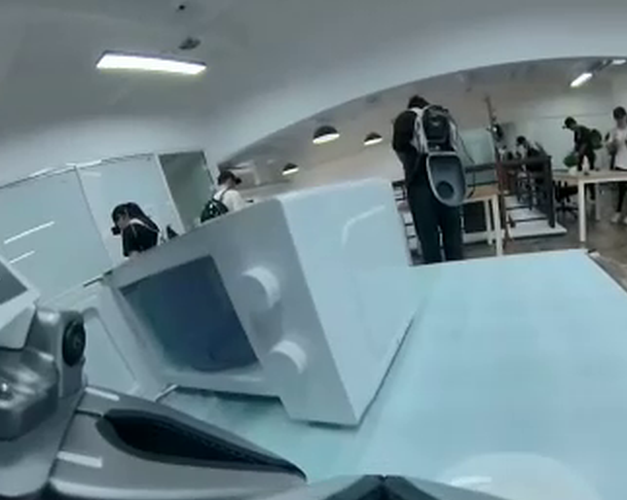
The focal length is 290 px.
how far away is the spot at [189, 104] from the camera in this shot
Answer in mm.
I'd say 4558 mm.
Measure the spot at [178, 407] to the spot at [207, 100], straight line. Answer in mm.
approx 5121 mm
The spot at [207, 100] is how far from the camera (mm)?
It's 4628 mm away.
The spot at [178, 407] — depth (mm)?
457 mm from the camera.
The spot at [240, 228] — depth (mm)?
Around 266 mm.
